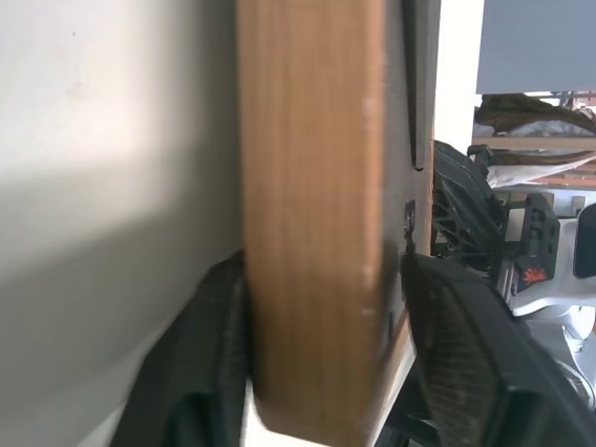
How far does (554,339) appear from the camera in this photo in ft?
0.848

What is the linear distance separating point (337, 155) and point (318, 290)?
0.024 metres

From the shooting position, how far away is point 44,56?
6.9cm

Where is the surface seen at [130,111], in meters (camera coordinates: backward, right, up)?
(-0.084, -0.034, 0.023)

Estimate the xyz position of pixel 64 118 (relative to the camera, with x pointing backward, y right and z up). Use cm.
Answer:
(-7.3, -4.1, 1.9)

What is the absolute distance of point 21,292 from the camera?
0.070 m

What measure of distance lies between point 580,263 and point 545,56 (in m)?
0.601

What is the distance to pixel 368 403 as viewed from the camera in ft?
0.259

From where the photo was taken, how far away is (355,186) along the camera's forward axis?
0.071m

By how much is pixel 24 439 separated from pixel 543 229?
0.755 feet

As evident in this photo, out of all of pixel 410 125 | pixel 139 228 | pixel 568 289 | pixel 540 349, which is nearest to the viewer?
pixel 540 349

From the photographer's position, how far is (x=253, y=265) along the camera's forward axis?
0.081 meters

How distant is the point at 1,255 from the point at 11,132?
20 mm

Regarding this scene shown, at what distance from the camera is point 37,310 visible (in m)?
0.072

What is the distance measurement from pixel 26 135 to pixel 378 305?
6.8 centimetres

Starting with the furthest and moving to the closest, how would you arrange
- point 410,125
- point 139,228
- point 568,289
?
point 568,289, point 410,125, point 139,228

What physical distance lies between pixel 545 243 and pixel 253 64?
19.7 centimetres

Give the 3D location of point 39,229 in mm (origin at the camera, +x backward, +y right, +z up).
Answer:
(-71, -45, -1)

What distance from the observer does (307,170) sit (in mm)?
73

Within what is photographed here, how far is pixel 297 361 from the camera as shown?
0.259 feet

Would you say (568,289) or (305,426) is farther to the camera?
(568,289)

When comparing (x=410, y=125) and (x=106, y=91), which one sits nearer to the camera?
(x=106, y=91)
